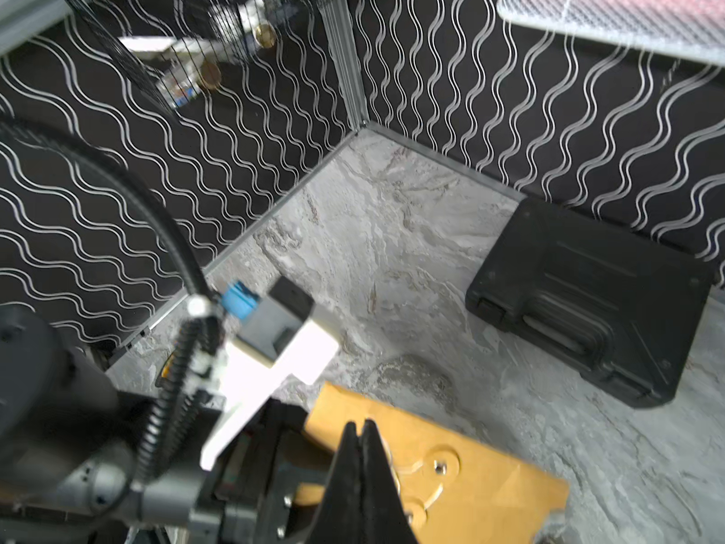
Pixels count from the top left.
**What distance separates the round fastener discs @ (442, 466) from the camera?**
Roughly 19.0 cm.

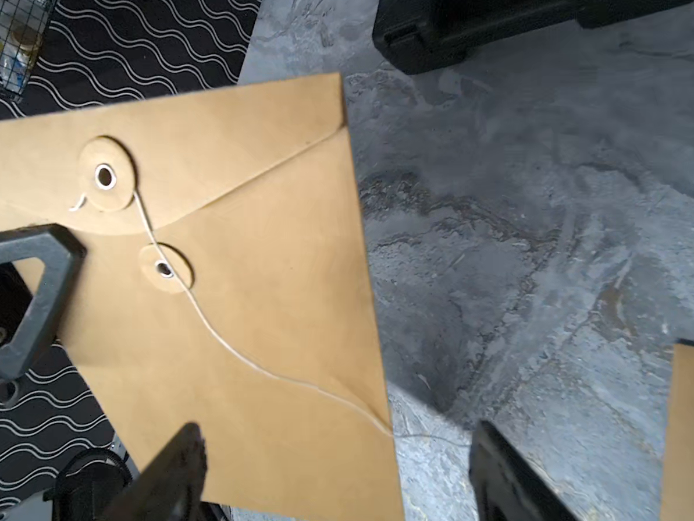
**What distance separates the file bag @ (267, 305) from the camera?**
Roughly 15.5 cm.

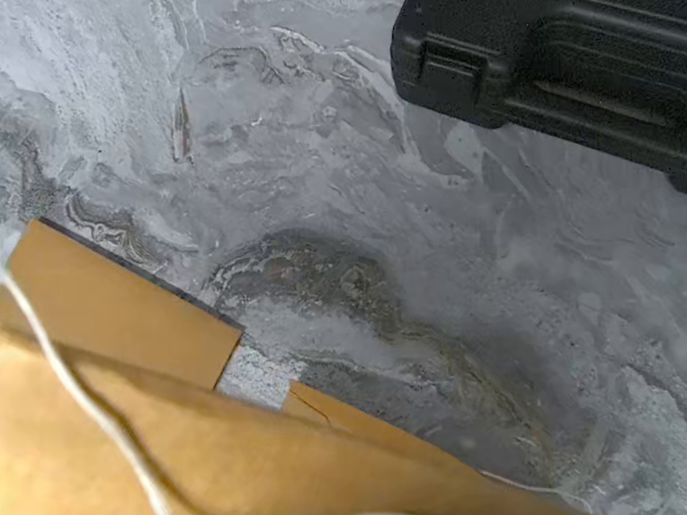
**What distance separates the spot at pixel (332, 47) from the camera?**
Roughly 41.4 cm.

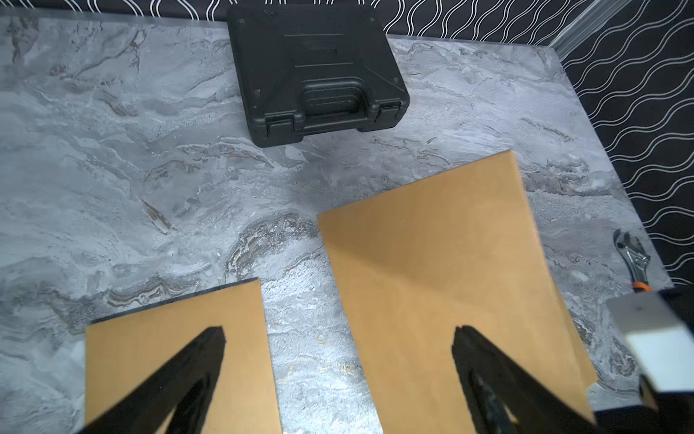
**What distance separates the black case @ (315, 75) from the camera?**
Roughly 32.3 cm.

